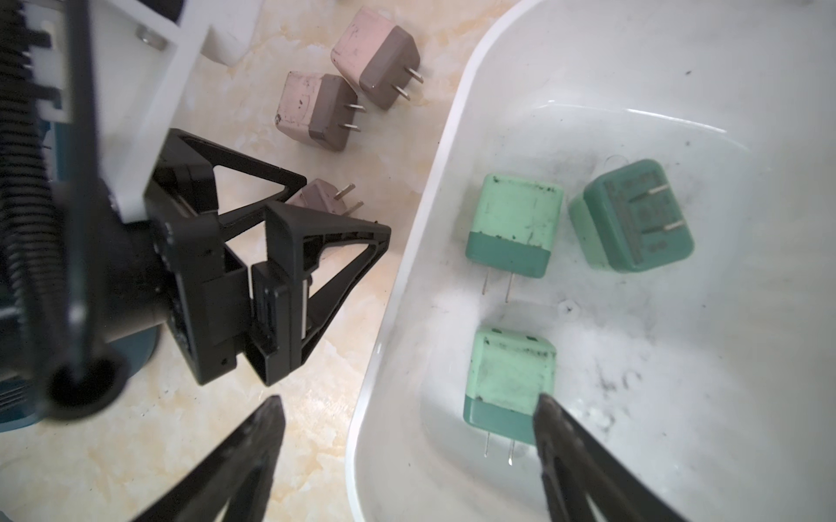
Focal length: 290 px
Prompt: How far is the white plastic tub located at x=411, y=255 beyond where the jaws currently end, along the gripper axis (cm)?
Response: 5.1 cm

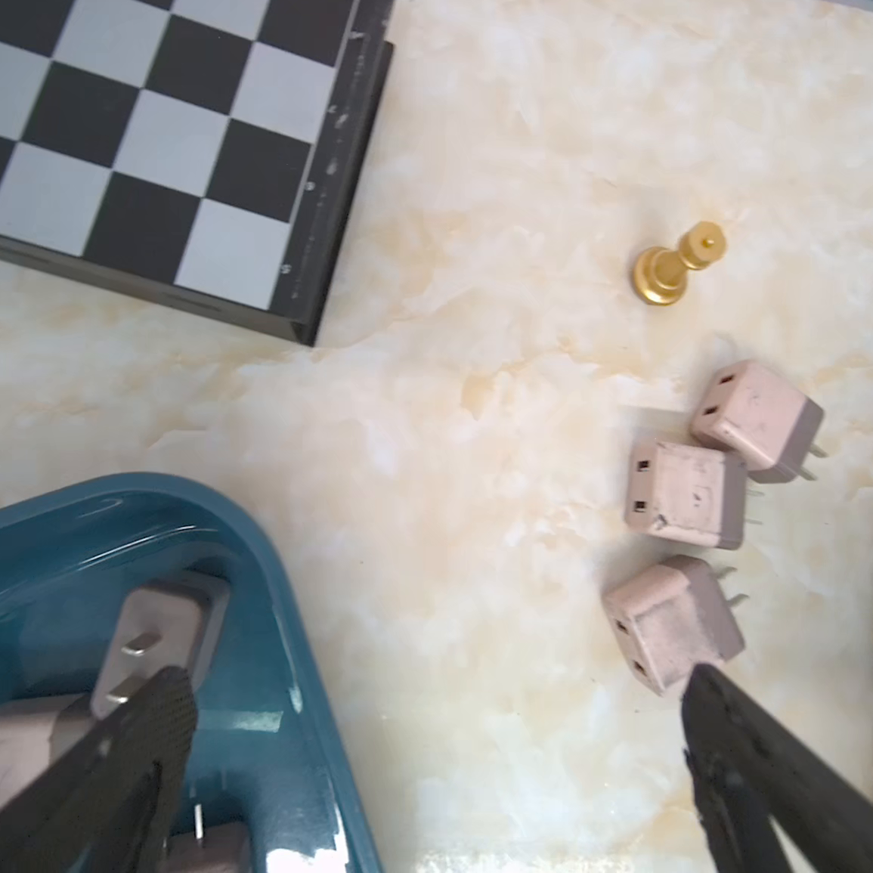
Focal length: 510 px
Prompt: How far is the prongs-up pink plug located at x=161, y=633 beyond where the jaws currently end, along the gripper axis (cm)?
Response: 5.9 cm

